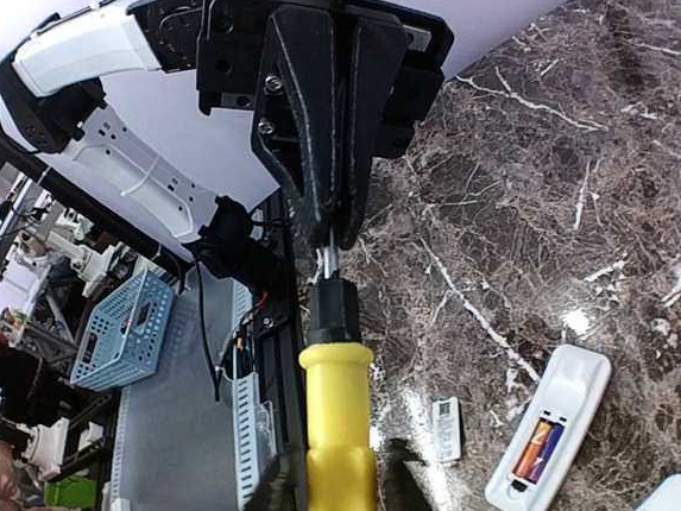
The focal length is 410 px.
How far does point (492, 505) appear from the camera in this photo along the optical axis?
0.252 metres

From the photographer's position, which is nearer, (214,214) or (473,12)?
(214,214)

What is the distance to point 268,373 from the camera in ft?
1.614

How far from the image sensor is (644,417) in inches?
8.48

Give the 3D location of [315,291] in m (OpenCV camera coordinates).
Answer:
(-0.007, 0.010, 0.107)

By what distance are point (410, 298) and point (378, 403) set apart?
112mm

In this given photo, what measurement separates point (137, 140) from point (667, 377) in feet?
1.799

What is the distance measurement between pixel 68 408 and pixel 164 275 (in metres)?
2.269

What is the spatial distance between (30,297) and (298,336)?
3.626 m

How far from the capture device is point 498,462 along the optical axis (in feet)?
0.885

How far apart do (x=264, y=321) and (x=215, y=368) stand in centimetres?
11.0

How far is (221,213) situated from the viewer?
1.622 ft

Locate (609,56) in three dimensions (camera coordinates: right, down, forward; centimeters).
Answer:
(34.4, -25.7, 40.1)

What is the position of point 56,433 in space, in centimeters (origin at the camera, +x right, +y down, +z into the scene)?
(-71.2, 44.2, 77.9)

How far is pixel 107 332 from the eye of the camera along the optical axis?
847 mm

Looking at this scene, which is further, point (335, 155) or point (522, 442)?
point (522, 442)

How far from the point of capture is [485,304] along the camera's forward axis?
355 mm

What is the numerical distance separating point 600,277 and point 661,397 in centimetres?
11.4

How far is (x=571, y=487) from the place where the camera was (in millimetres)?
223

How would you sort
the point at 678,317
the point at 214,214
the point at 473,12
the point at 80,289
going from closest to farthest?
the point at 678,317 → the point at 214,214 → the point at 473,12 → the point at 80,289

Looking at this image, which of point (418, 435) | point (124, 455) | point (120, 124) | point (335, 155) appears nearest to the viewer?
point (335, 155)

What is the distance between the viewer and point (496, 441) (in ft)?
0.919
